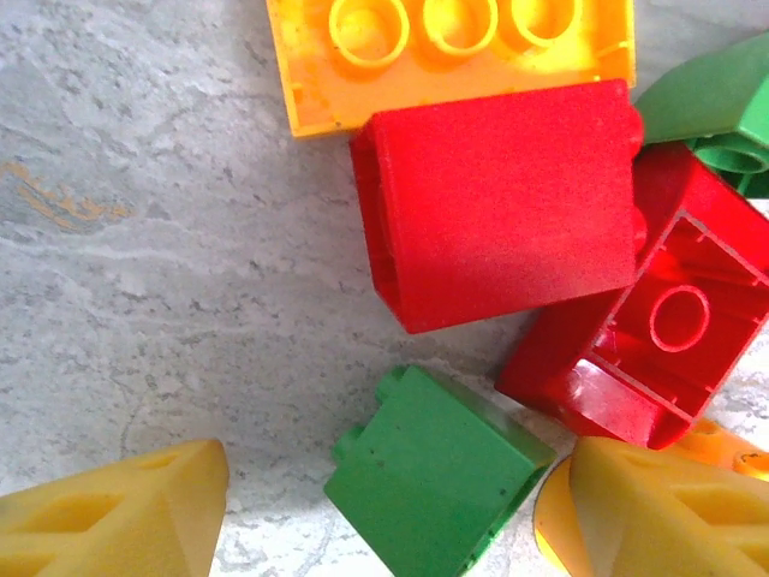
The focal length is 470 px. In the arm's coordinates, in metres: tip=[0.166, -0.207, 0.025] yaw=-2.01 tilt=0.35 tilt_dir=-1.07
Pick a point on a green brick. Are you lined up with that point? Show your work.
Green brick: pixel (433, 476)
Going straight down, the gripper lands at: (396, 466)
Offset right in the image ~ 0.002 m
Offset up in the image ~ 0.007 m, ignoring height (the point only appears below the landing spot because of the viewpoint)
Image right, in the arm's axes = (cos(yaw), sin(yaw)) = (cos(-2.01), sin(-2.01)) = (-0.425, -0.905)
Image up, in the arm's axes = (-sin(yaw), cos(yaw)) = (0.905, -0.425)
Move = offset right * image right + offset up * image up = 0.002 * (-0.425, -0.905) + 0.007 * (0.905, -0.425) = (0.005, -0.005) m
Goal = tip + move = (0.166, -0.207) + (0.005, -0.005) = (0.171, -0.212) m
Length of the move = sqrt(0.005**2 + (-0.005)**2) = 0.007 m
Lined up (within 0.02 m)? 0.007 < 0.02, so yes
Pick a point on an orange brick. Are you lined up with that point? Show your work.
Orange brick: pixel (457, 47)
Going straight down, the gripper lands at: (396, 466)
Offset right in the image ~ 0.010 m
Offset up in the image ~ 0.077 m
Image right, in the arm's axes = (cos(yaw), sin(yaw)) = (cos(-2.01), sin(-2.01)) = (-0.425, -0.905)
Image up, in the arm's axes = (-sin(yaw), cos(yaw)) = (0.905, -0.425)
Move = offset right * image right + offset up * image up = 0.010 * (-0.425, -0.905) + 0.077 * (0.905, -0.425) = (0.065, -0.042) m
Goal = tip + move = (0.166, -0.207) + (0.065, -0.042) = (0.231, -0.249) m
Length of the move = sqrt(0.065**2 + (-0.042)**2) = 0.077 m
Lined up (within 0.02 m)? 0.077 >= 0.02, so no
